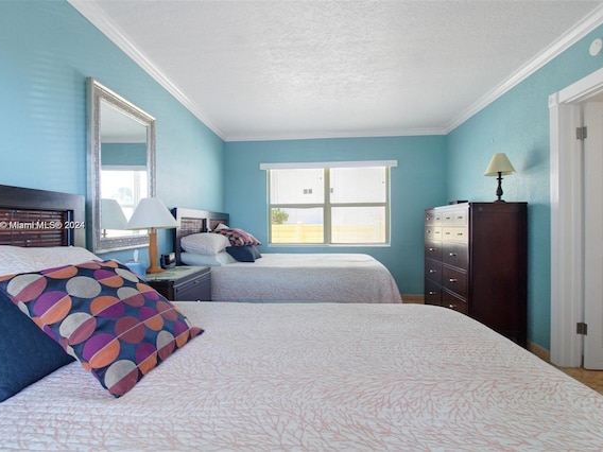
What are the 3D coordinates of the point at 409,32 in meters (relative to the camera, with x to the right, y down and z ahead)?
(0.76, -1.38, 2.27)

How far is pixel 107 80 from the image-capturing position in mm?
2070

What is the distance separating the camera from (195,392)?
2.60 ft

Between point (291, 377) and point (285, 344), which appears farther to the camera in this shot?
point (285, 344)

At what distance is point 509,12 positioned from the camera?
6.91ft

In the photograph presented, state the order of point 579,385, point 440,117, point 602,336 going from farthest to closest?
point 440,117 → point 602,336 → point 579,385

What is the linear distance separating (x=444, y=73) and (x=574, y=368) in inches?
105

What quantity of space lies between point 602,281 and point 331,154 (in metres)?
3.32

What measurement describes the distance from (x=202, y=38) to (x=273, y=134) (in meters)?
2.54

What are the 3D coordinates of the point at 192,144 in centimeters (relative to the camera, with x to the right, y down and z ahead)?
(-126, -94, 358)

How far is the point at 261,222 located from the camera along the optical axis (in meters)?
4.91

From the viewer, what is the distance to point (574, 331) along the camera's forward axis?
252 cm

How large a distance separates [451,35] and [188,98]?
249 centimetres

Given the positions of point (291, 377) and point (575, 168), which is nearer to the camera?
point (291, 377)

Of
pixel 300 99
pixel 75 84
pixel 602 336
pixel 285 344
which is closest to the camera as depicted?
pixel 285 344

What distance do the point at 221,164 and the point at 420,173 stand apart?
299 cm

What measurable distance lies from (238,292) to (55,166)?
175 centimetres

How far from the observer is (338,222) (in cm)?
502

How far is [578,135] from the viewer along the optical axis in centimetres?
249

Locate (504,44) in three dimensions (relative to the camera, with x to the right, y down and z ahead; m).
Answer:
(1.56, -1.40, 2.49)

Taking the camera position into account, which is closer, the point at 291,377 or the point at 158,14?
the point at 291,377

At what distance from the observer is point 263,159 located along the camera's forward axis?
489 cm

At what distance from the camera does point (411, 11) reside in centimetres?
205
